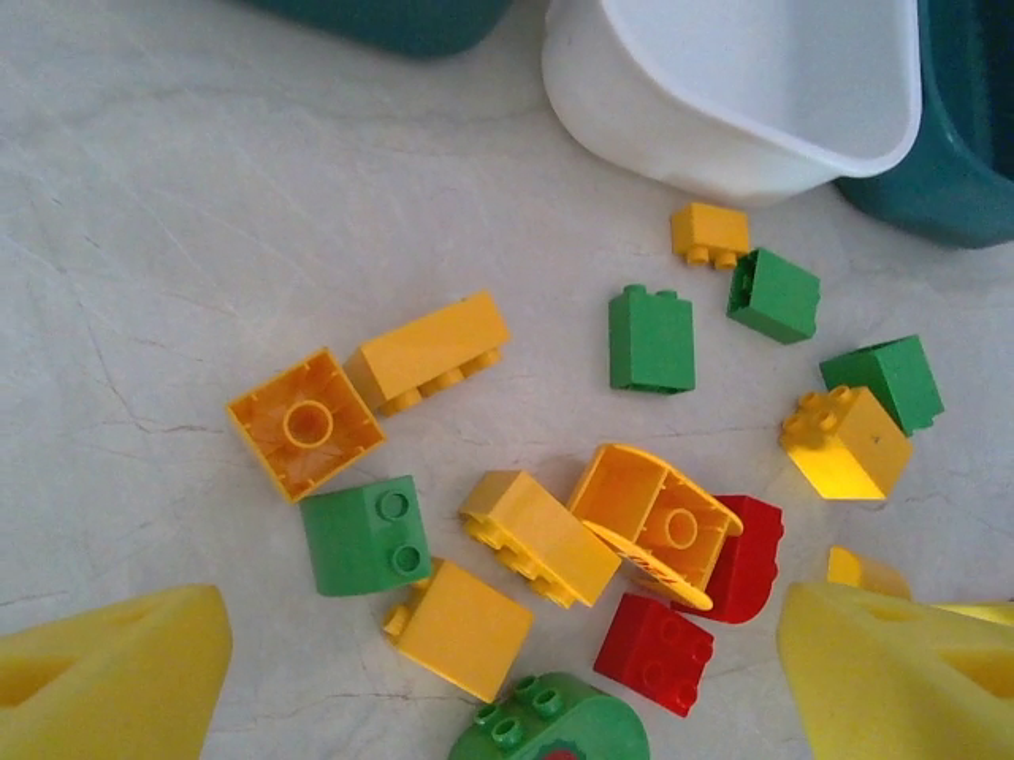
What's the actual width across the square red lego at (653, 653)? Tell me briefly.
The square red lego at (653, 653) is roughly 3.6 cm across.
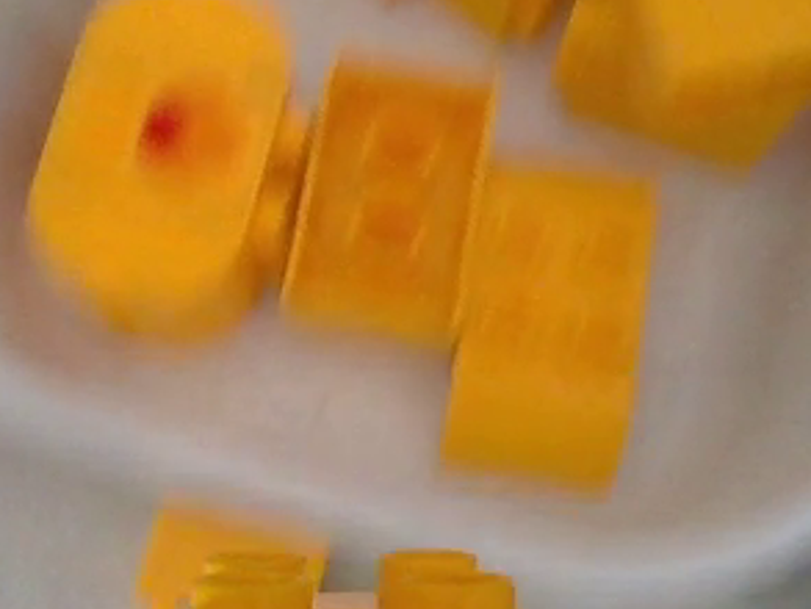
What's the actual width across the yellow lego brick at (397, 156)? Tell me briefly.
The yellow lego brick at (397, 156) is roughly 3.0 cm across.
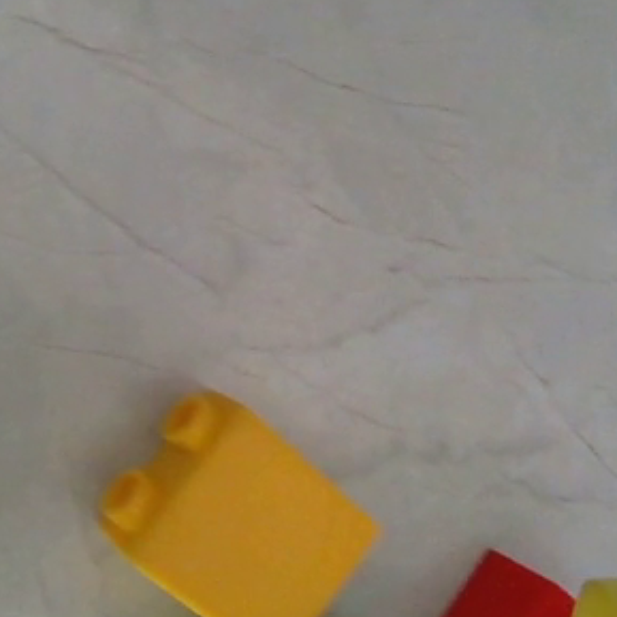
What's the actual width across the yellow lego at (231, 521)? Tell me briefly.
The yellow lego at (231, 521) is roughly 4.1 cm across.
